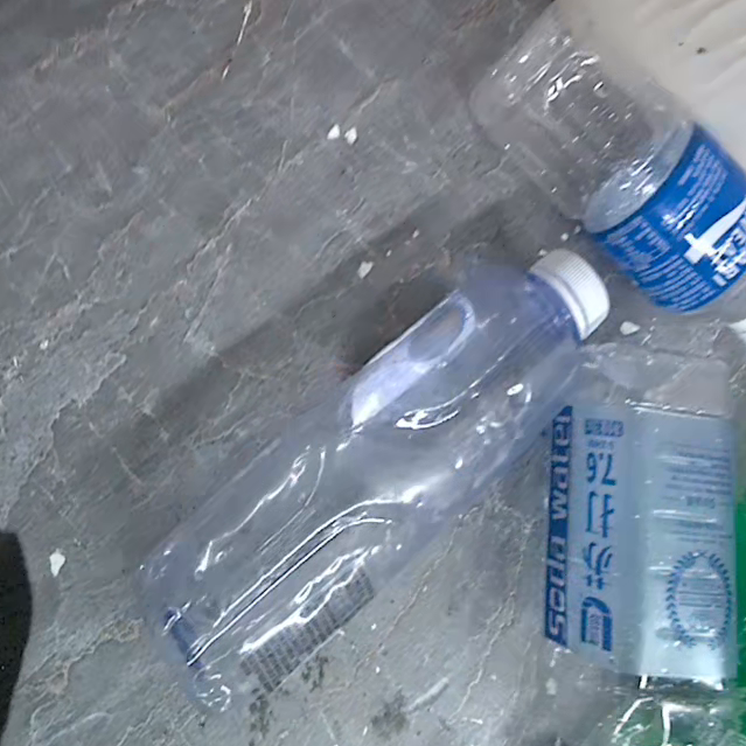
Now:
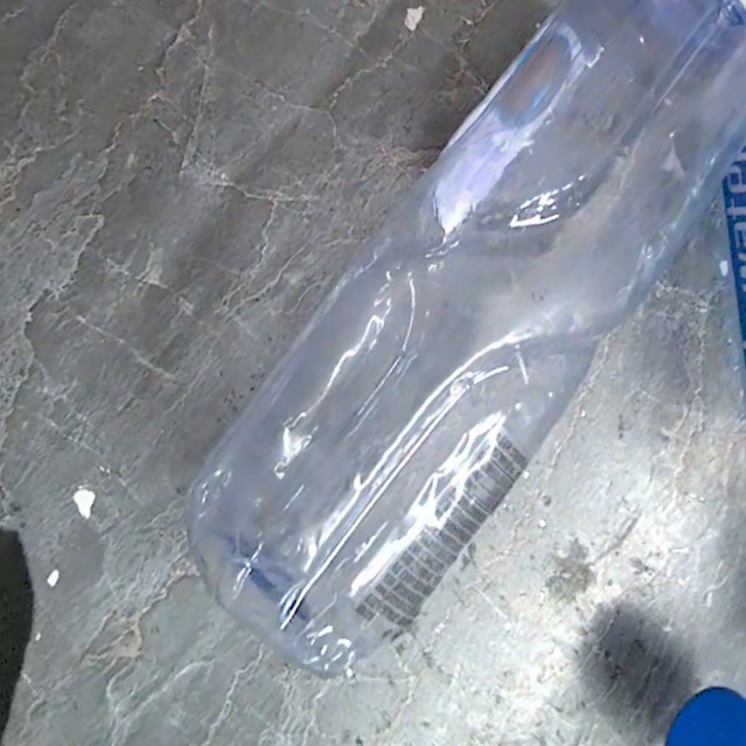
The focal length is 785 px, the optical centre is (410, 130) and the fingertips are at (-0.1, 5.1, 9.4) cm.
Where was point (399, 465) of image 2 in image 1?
[291, 568]
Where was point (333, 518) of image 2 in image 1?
[239, 594]
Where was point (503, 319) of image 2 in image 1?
[379, 489]
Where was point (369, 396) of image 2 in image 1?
[276, 532]
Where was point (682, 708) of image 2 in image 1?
out of view
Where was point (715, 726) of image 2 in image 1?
out of view
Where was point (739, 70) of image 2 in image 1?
[562, 358]
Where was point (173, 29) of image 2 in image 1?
[205, 240]
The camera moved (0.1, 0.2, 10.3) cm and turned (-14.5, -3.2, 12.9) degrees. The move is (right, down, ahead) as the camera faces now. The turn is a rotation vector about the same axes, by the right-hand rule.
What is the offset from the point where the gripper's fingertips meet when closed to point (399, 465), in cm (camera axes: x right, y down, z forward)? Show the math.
In image 1: (291, 568)
Lens distortion: small, but non-square pixels can throw off triangulation
Depth ≈ 15.8 cm
Right of the camera ≈ -0.2 cm
Down from the camera ≈ 6.3 cm
Offset = (right, down, depth) − fingertips = (-0.2, 6.3, 15.8) − (-0.1, 5.1, 9.4) = (-0.1, 1.2, 6.4) cm
Between the fingers? no
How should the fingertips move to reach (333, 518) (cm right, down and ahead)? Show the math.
In image 1: (239, 594)
Lens distortion: small, but non-square pixels can throw off triangulation
Depth ≈ 15.4 cm
Right of the camera ≈ -1.5 cm
Down from the camera ≈ 7.1 cm
Offset = (right, down, depth) − fingertips = (-1.5, 7.1, 15.4) − (-0.1, 5.1, 9.4) = (-1.4, 2.0, 6.0) cm
Between the fingers? no
